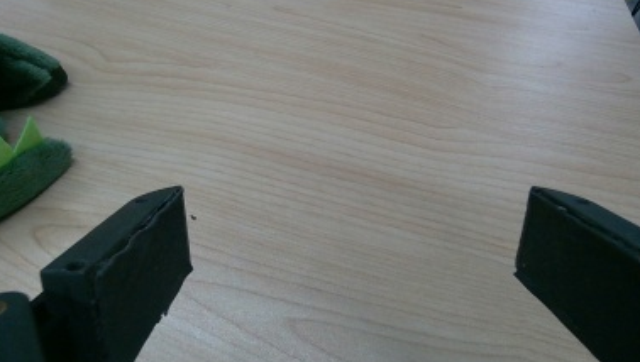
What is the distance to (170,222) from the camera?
3.18 inches

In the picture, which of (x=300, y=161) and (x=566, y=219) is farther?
(x=300, y=161)

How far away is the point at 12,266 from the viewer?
14.4 cm

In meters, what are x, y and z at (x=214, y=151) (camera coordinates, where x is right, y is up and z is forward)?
(-0.054, 0.015, 0.186)

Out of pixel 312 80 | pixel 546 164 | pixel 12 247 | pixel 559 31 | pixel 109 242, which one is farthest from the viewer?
pixel 559 31

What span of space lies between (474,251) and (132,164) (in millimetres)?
162

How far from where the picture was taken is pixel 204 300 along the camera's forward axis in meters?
0.14

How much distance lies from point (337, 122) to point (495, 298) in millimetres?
114

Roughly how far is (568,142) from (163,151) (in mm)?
214

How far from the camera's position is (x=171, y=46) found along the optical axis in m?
0.25

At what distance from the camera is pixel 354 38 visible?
0.26m

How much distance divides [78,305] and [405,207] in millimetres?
134

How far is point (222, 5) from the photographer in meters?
0.28

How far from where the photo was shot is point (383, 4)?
0.29 m

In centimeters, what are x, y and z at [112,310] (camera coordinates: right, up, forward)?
(-3.5, -2.2, 6.2)

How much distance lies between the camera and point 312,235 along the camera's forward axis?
0.514ft

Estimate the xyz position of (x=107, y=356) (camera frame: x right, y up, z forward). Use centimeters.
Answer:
(-3.5, -2.9, 6.1)

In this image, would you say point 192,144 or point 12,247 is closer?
point 12,247

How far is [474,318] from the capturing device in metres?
0.14

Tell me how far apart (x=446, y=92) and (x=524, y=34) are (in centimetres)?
10.4

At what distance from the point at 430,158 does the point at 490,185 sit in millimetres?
31

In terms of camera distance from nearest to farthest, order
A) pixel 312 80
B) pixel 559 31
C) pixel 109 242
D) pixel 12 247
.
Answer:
pixel 109 242 → pixel 12 247 → pixel 312 80 → pixel 559 31
